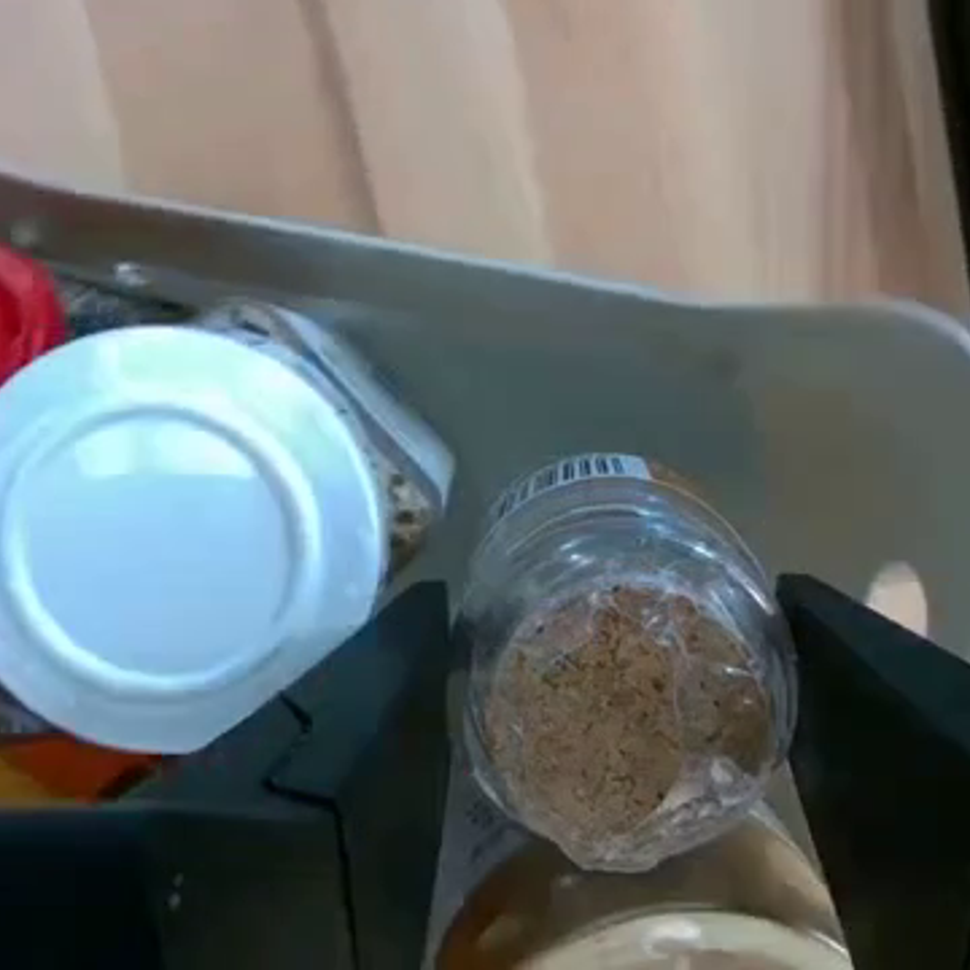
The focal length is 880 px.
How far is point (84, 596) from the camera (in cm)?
8.9
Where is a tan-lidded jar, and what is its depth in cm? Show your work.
Pixel: (631, 699)
Edges: (472, 668), (789, 653)
Size in pixels = sqrt((789 - 472)**2 + (668 - 653)**2) = 317 px
True size ~ 3.3 cm
Distance from the camera = focal length * true size / size in pixels = 880 * 3.3 / 317 = 9.2 cm
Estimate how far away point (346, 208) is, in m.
0.194
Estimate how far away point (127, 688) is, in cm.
9.0
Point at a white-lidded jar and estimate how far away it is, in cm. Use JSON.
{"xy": [163, 502], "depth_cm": 8.8}
